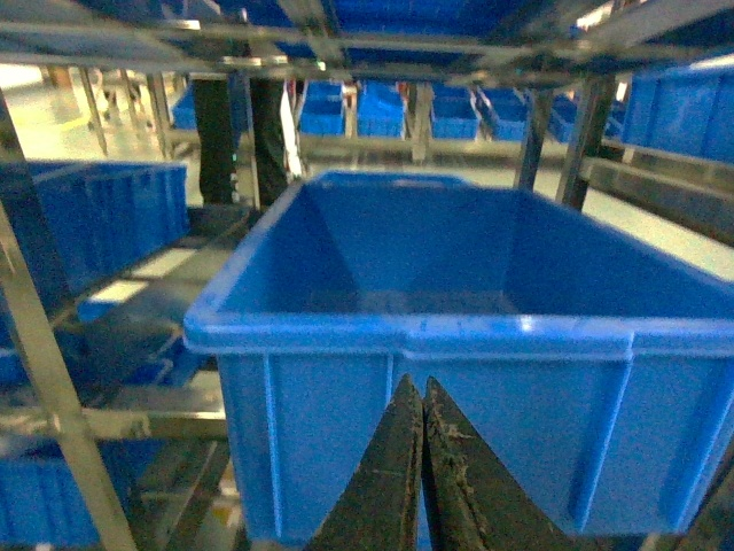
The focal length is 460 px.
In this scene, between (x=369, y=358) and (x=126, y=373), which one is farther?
(x=126, y=373)

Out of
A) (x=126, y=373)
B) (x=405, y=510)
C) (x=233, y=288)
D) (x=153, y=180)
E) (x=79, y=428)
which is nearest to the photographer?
(x=405, y=510)

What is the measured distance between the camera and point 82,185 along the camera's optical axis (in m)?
0.665

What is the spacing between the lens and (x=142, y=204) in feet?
2.950

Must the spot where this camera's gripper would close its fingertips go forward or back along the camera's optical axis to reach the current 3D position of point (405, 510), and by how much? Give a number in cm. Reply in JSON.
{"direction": "back", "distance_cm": 3.7}

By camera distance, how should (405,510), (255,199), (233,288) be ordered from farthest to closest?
(255,199) > (233,288) > (405,510)

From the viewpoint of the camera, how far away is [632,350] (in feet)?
0.803

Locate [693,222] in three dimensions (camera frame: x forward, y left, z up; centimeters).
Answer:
(70.9, -49.5, 9.7)

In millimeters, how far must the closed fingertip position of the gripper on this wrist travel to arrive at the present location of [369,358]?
147

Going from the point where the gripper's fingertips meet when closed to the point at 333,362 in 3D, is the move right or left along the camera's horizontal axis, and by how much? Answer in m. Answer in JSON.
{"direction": "left", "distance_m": 0.031}

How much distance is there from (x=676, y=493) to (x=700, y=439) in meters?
0.046

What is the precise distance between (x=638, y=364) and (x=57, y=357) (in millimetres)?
461

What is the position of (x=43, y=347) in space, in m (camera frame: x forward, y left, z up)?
(0.404, 0.291, -0.055)

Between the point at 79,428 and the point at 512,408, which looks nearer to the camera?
the point at 512,408

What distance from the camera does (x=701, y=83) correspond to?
0.878 m

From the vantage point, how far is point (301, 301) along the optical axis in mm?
577

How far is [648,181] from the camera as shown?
0.805 metres

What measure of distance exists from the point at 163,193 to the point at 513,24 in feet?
2.546

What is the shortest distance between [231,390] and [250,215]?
89.5 cm

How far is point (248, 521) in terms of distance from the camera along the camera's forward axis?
311mm

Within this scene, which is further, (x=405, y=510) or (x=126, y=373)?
(x=126, y=373)

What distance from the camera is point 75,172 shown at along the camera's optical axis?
25.19 inches

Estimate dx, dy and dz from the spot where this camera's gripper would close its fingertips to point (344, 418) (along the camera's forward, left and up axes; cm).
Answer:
(16.4, 2.6, -5.4)

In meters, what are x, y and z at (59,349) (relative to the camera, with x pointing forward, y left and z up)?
(0.410, 0.282, -0.058)

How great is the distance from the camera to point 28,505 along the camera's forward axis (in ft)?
2.346

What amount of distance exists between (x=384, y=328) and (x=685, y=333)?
161 millimetres

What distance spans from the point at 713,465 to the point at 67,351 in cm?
52.5
